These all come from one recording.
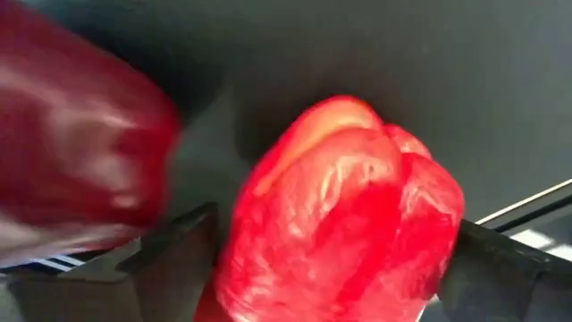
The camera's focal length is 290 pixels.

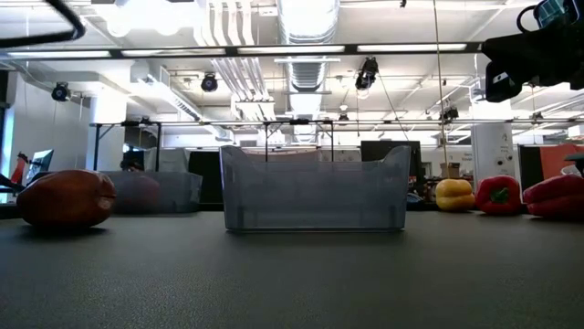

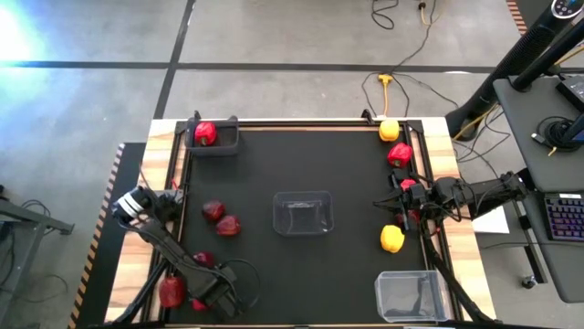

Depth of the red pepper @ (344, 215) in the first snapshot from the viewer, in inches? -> 2.7
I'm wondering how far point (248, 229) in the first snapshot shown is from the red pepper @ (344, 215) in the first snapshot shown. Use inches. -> 1.0
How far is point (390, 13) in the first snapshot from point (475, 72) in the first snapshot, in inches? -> 1.4
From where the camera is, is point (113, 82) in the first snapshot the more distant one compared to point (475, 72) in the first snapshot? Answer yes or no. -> no
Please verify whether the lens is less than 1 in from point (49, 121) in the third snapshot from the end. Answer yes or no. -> no
